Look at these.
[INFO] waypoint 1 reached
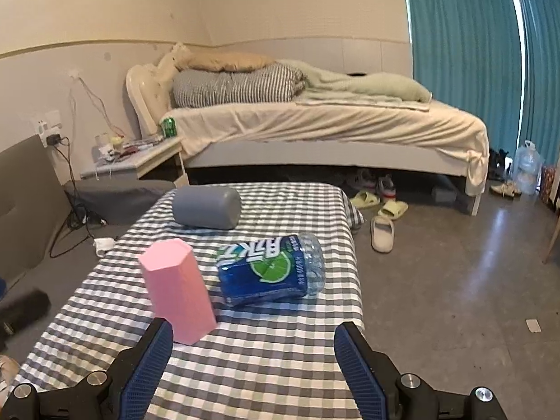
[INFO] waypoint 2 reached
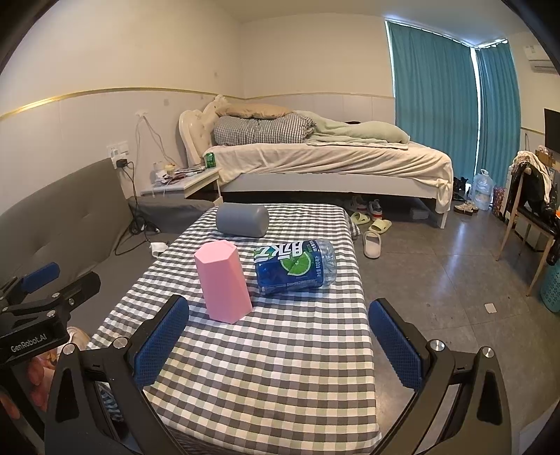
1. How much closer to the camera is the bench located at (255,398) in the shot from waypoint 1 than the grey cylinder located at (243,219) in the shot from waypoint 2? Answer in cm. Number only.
22.2
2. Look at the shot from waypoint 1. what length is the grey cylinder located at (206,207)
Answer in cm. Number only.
11.7
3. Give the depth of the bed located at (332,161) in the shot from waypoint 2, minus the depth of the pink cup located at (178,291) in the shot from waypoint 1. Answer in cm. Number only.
117.4
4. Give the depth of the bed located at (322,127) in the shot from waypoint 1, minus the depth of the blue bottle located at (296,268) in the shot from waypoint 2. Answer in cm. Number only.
107.2
